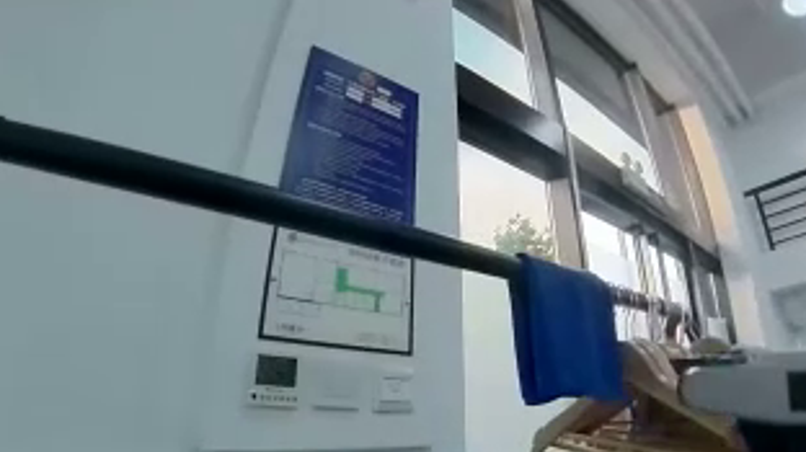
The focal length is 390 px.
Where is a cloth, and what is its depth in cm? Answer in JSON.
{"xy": [559, 306], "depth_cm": 36.7}
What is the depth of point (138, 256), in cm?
52.1
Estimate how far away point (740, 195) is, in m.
4.059
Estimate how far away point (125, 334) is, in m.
0.487
